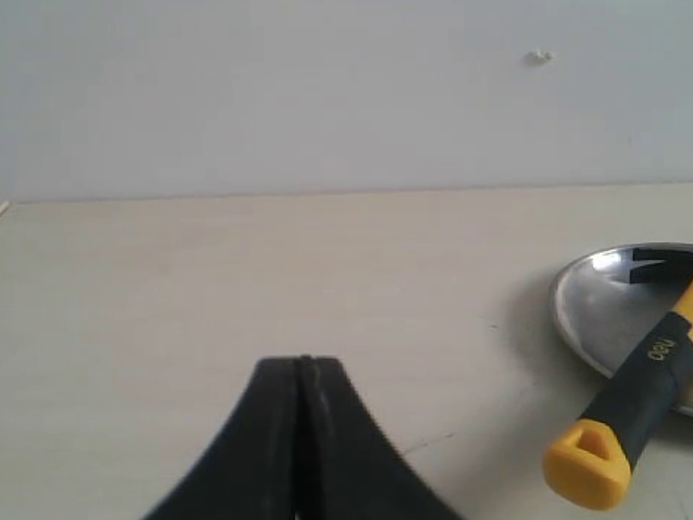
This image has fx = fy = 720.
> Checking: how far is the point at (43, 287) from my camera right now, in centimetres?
57.3 cm
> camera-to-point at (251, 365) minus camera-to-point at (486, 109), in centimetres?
-19.4 cm
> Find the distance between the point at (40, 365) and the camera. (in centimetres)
48.0 cm
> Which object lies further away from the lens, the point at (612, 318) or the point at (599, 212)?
the point at (599, 212)
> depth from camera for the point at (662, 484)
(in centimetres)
38.0 cm
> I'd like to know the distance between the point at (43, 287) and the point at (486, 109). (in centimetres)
41.7 cm
